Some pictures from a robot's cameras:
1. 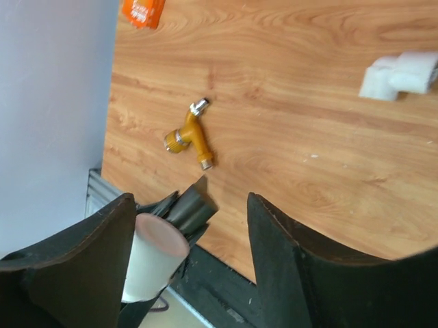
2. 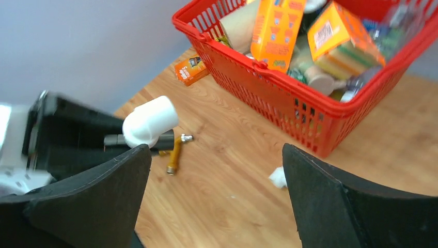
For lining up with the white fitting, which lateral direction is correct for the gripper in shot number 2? left
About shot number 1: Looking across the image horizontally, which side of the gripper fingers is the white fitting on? right
